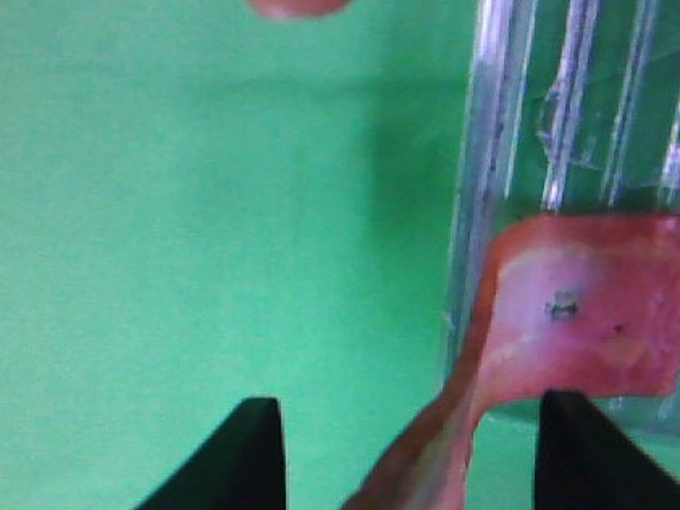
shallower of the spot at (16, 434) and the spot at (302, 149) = spot at (302, 149)
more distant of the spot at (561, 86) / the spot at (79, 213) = spot at (79, 213)
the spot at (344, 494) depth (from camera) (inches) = 8.1
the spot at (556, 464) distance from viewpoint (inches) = 4.2
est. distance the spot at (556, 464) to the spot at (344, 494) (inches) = 4.3
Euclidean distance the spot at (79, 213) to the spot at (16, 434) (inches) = 2.8
